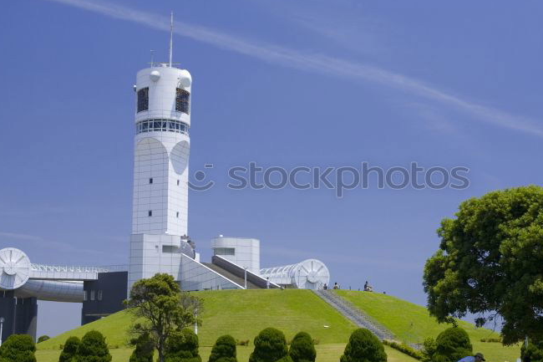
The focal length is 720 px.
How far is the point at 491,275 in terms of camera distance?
26204 mm

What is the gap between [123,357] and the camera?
60296mm

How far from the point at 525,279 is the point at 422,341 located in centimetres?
4734

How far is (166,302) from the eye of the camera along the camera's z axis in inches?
1521

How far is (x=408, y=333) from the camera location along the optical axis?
7278cm

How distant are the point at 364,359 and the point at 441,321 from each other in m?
15.0

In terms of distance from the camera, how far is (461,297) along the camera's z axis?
26368 mm

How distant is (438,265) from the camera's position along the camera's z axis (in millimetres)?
28371

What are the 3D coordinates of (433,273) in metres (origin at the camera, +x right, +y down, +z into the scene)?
(6.50, 3.72, 28.57)

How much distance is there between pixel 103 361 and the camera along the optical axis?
4571 cm

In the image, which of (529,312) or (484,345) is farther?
(484,345)

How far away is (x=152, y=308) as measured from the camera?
39.1 meters

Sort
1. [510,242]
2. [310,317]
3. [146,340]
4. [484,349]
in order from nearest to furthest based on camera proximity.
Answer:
[510,242], [146,340], [484,349], [310,317]

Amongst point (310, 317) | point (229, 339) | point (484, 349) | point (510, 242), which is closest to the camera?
point (510, 242)

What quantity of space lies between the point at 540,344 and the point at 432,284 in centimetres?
1931

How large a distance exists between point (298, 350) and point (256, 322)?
27.6 metres

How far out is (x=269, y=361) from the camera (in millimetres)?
42810

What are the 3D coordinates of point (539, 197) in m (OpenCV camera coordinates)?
(10.01, 0.63, 26.38)

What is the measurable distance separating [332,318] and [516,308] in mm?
51059

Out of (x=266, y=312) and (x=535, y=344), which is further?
(x=266, y=312)

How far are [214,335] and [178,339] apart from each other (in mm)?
28730

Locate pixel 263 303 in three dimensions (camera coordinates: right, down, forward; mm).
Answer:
(-837, 13556, 80077)

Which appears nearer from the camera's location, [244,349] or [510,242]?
[510,242]
